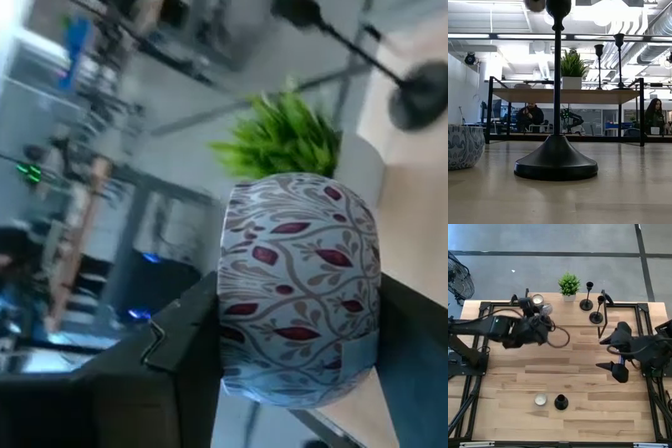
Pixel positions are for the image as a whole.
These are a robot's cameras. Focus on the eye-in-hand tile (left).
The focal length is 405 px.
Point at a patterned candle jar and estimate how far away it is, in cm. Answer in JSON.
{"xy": [297, 289], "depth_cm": 8.6}
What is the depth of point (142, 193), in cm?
306.2
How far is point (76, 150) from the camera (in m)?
3.538
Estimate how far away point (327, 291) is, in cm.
8.7
